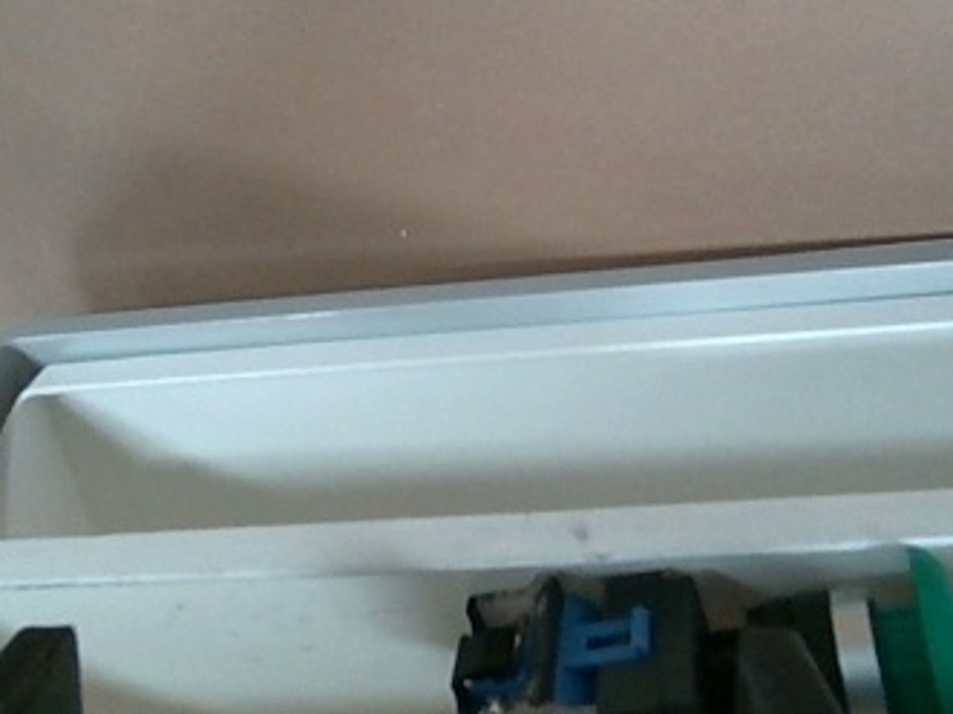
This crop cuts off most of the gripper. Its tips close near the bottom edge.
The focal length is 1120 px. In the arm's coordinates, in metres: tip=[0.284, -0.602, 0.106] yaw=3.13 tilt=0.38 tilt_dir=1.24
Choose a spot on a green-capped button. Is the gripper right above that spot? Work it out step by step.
Green-capped button: at (934, 663)
Spot straight below the gripper: (435, 591)
Offset right in the image ≈ 0.073 m
Offset up in the image ≈ 0.011 m (measured parallel to the ground, though from here the point appears below the landing spot)
Image right, in the arm's axes = (cos(yaw), sin(yaw)) = (cos(3.13), sin(3.13)) = (-1.000, 0.012)
Image up, in the arm's axes = (-sin(yaw), cos(yaw)) = (-0.012, -1.000)
Move = offset right × image right + offset up × image up = 0.073 × (-1.000, 0.012) + 0.011 × (-0.012, -1.000) = (-0.073, -0.010) m
Target = tip + move = (0.284, -0.602) + (-0.073, -0.010) = (0.211, -0.612) m
Distance to move = √((-0.073)² + (-0.010)²) = 0.074 m
Lined up (within 0.02 m)? 0.074 ≥ 0.02, so no
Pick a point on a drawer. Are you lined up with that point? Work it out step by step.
Drawer: at (588, 536)
Spot straight below the gripper: (435, 591)
Offset right in the image ≈ 0.025 m
Offset up in the image ≈ 0.012 m
Image right, in the arm's axes = (cos(yaw), sin(yaw)) = (cos(3.13), sin(3.13)) = (-1.000, 0.012)
Image up, in the arm's axes = (-sin(yaw), cos(yaw)) = (-0.012, -1.000)
Move = offset right × image right + offset up × image up = 0.025 × (-1.000, 0.012) + 0.012 × (-0.012, -1.000) = (-0.025, -0.012) m
Target = tip + move = (0.284, -0.602) + (-0.025, -0.012) = (0.259, -0.614) m
Distance to move = √((-0.025)² + (-0.012)²) = 0.028 m
Lined up (within 0.02 m)? 0.028 ≥ 0.02, so no
